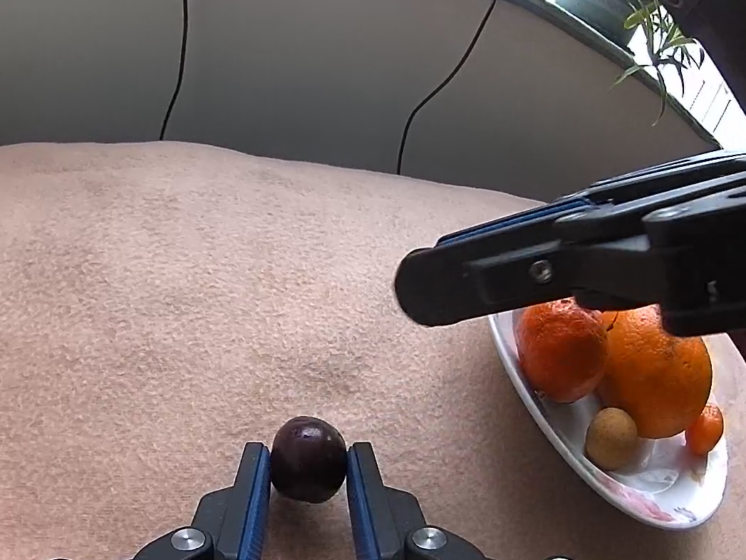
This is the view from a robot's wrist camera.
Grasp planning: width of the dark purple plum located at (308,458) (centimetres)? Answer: About 2.1 centimetres across.
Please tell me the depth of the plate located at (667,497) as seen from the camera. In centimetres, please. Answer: Somewhere near 13.5 centimetres.
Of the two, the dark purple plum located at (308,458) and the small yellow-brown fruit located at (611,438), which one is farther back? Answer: The small yellow-brown fruit is more distant.
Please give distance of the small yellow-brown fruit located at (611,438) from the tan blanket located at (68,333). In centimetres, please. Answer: 22.0 centimetres
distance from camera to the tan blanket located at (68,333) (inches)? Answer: It's roughly 5.7 inches from the lens.
